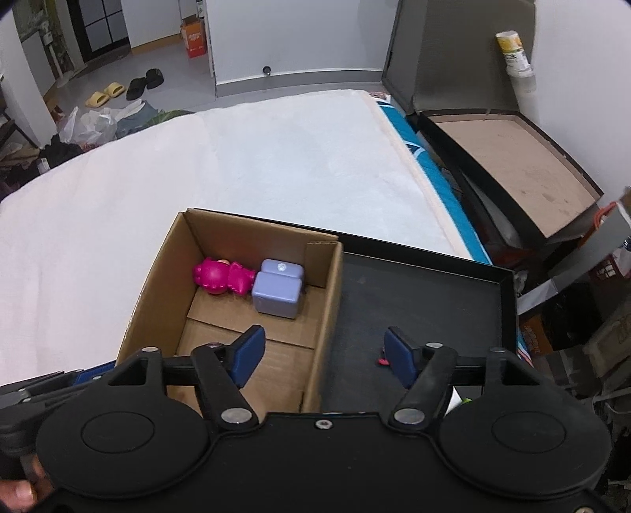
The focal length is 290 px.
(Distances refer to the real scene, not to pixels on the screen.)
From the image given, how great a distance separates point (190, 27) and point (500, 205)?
6.556ft

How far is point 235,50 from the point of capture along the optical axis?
1.054 metres

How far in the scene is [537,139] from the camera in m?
0.576

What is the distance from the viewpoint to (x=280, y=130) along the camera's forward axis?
446 millimetres

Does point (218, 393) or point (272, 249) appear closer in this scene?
point (218, 393)

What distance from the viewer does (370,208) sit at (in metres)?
0.377

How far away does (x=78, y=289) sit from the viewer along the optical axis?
29.2 cm

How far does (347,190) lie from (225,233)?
0.626 feet

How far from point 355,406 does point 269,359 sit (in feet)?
0.311

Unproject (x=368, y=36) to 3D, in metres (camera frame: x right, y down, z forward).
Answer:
(0.220, -1.107, 1.133)

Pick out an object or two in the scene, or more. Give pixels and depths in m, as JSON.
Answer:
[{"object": "lavender block toy", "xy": [278, 288], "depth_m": 0.260}, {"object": "black tray", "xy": [414, 300], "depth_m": 0.313}, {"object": "open black shoebox", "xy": [512, 158], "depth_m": 0.504}, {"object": "open cardboard box", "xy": [157, 276], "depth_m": 0.216}, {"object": "white bottle", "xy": [512, 51], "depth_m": 0.458}]

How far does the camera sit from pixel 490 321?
30.4 cm

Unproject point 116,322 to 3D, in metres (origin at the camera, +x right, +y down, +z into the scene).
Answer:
(-0.245, 0.072, 0.279)

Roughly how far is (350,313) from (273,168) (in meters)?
0.235

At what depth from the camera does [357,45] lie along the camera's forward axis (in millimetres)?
1174

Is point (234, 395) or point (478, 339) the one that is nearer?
point (234, 395)

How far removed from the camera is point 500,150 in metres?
0.512

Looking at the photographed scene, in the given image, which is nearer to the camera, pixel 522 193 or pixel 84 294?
pixel 84 294
